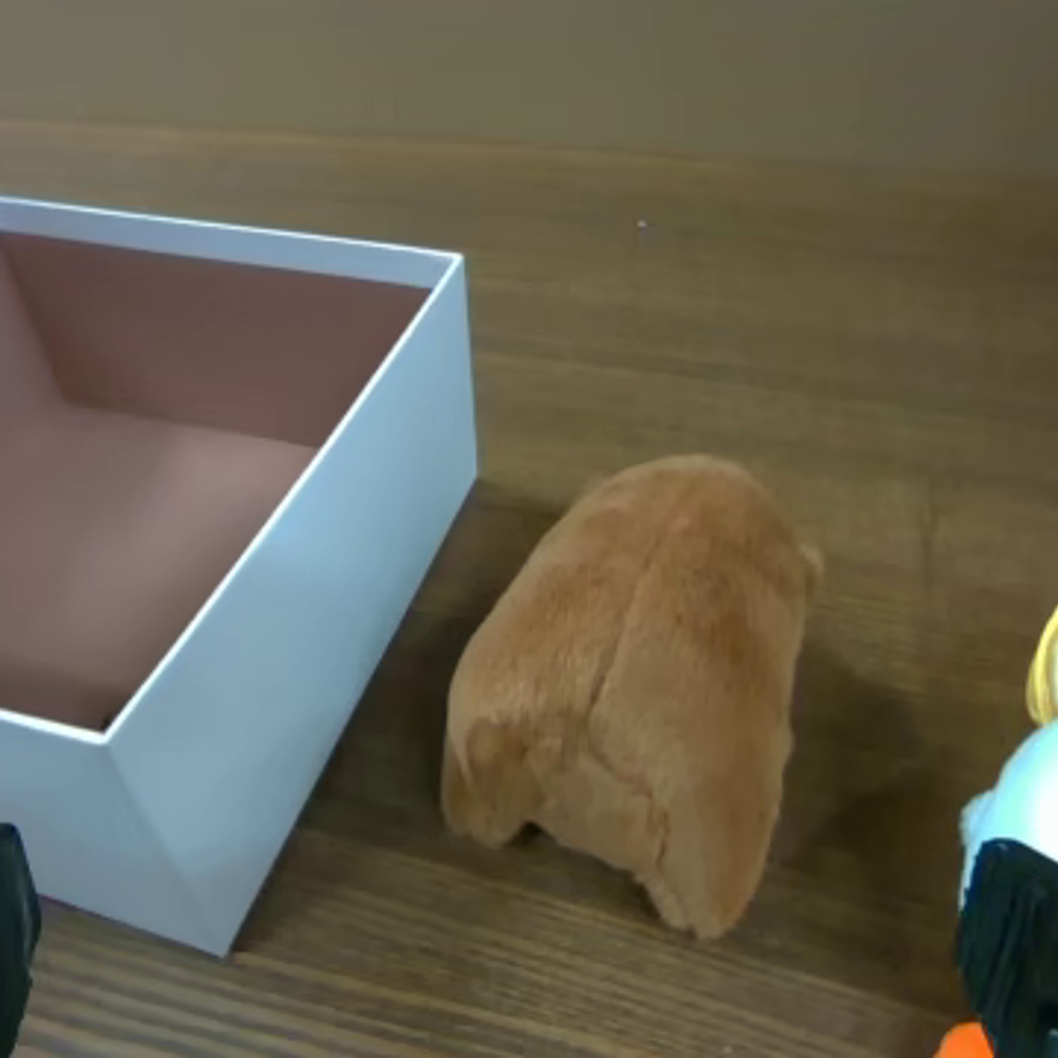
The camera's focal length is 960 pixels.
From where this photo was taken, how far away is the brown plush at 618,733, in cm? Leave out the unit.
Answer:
19.6
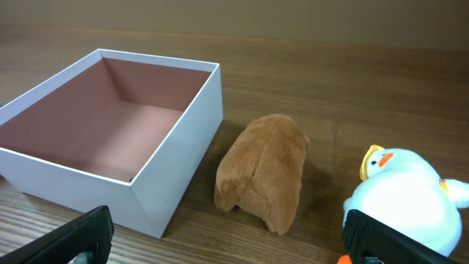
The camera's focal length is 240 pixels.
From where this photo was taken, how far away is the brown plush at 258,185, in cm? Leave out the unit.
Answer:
19.7
